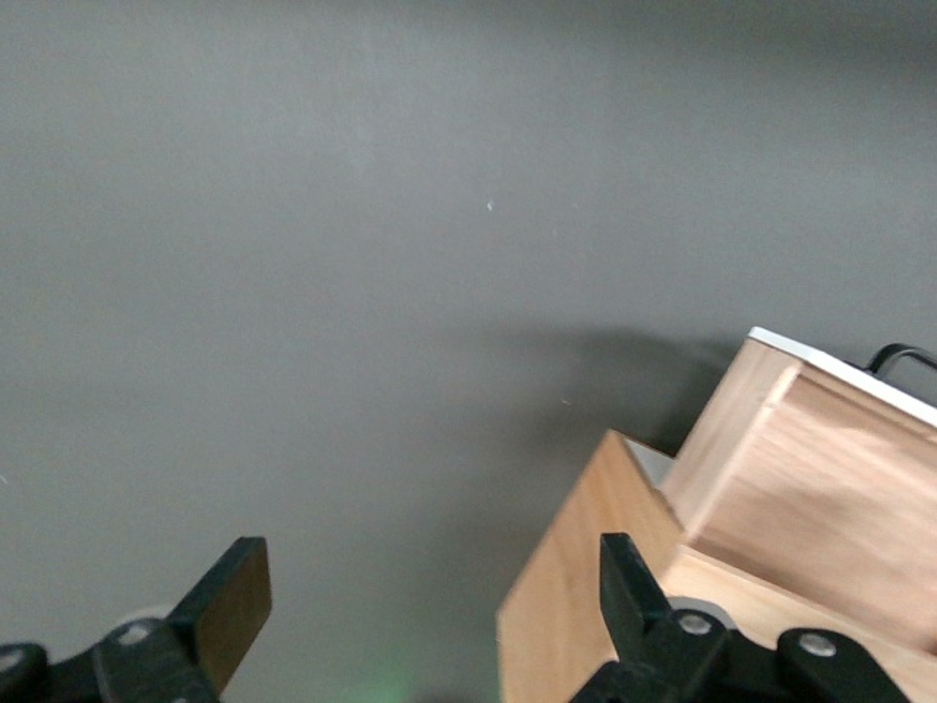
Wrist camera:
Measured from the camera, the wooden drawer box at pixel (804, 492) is 17.9 in away.
